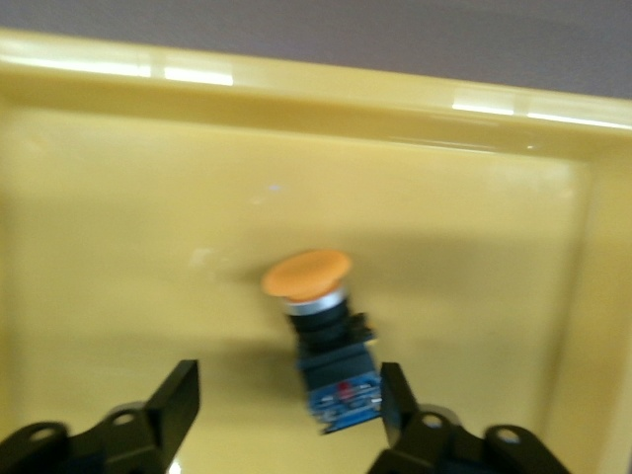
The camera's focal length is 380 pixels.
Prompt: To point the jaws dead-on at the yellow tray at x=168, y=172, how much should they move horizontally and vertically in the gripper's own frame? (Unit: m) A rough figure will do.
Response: 0.06 metres to the left, then 0.09 metres up

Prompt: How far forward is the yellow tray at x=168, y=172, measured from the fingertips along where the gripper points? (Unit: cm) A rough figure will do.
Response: 2 centimetres

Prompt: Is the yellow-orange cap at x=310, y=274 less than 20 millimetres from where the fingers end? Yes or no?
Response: no

